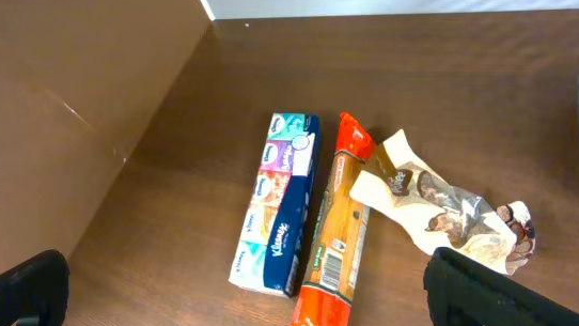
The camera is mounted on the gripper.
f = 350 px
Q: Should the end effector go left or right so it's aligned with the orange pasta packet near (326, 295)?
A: right
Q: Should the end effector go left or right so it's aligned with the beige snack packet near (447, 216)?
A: right
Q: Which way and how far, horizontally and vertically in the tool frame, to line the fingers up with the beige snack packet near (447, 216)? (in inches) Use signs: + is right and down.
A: (8.8, 7.2)
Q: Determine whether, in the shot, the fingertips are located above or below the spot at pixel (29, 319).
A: above
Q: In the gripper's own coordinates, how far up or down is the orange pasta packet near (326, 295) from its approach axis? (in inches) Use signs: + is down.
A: 9.7
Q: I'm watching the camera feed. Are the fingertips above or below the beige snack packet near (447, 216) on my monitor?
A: below
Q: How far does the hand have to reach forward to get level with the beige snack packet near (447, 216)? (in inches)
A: 10.3
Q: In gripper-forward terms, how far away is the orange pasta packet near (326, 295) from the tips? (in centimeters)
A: 20.2
